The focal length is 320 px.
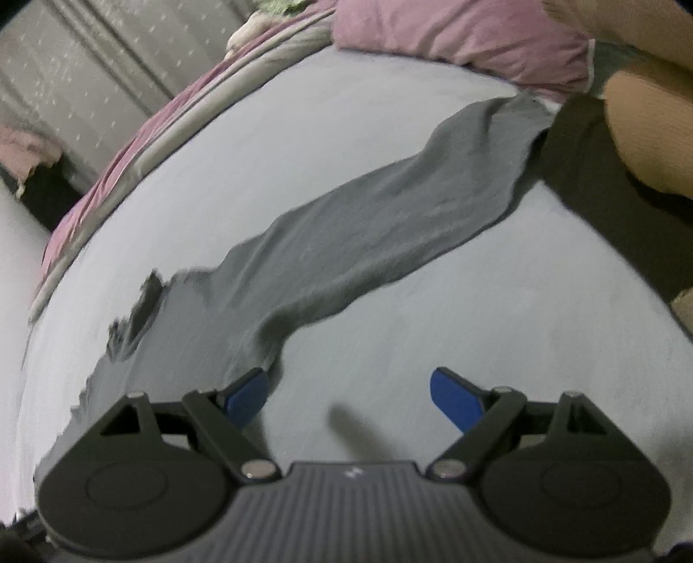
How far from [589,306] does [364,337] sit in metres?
0.136

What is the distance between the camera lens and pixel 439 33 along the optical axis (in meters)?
0.275

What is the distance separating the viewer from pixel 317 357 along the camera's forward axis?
0.672 feet

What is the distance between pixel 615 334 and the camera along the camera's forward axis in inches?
5.04

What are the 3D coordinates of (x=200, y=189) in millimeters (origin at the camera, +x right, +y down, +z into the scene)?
(-247, -174, 456)

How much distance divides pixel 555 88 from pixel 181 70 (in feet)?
7.400

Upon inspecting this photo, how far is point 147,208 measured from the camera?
57.9 centimetres

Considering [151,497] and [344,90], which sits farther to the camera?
[344,90]

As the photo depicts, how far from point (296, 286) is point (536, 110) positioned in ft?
0.801

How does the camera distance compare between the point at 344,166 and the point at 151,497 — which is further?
the point at 344,166

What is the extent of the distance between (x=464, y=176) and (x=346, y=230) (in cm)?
10.0

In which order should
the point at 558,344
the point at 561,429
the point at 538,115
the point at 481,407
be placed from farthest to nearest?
the point at 538,115
the point at 558,344
the point at 481,407
the point at 561,429

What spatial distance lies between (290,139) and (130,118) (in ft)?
6.961

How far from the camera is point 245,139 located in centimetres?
48.2

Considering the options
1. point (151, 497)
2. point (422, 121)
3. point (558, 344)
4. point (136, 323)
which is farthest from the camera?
point (136, 323)

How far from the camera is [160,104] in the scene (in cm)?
159.4

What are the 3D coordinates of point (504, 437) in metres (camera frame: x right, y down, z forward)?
(0.038, 0.035, 0.068)

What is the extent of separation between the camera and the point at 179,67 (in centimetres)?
146.8

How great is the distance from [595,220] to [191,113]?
909 mm

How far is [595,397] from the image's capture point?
0.120 m

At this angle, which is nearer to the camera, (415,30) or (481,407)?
(481,407)

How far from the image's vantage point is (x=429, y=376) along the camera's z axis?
0.551ft

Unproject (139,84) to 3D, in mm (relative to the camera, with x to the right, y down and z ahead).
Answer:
(-1427, -1417, 1417)
